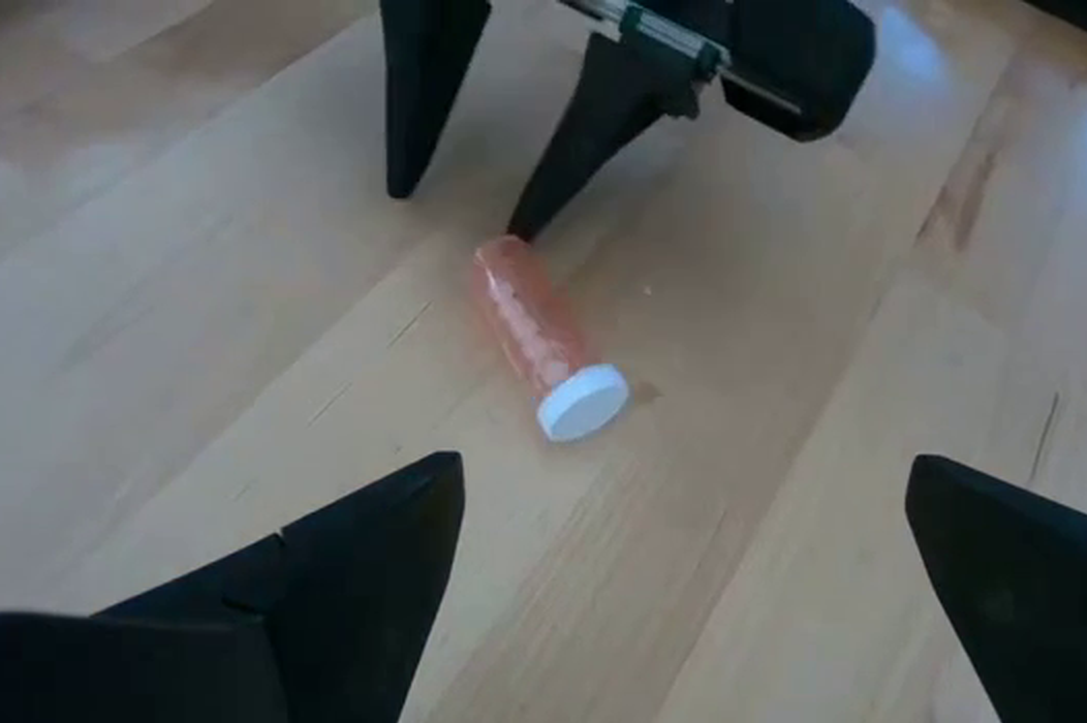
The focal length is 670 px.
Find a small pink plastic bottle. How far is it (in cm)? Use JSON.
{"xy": [579, 385], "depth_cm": 19.0}
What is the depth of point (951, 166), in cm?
27.8
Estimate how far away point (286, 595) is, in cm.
6.3
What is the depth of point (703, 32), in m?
0.18
